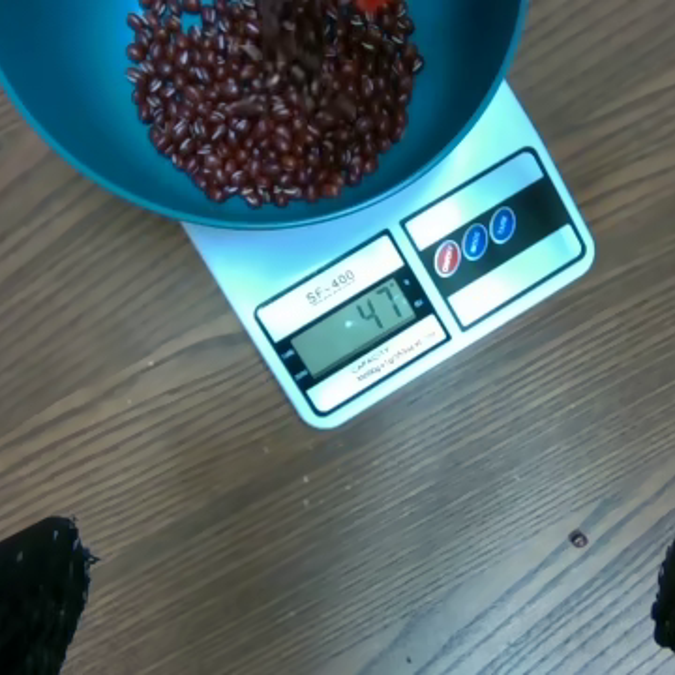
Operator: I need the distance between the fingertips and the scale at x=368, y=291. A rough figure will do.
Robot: Something like 18cm.
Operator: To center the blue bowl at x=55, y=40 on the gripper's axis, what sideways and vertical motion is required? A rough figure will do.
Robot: 11cm left and 7cm up, roughly.
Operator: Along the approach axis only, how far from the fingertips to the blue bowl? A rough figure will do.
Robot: Approximately 16cm.
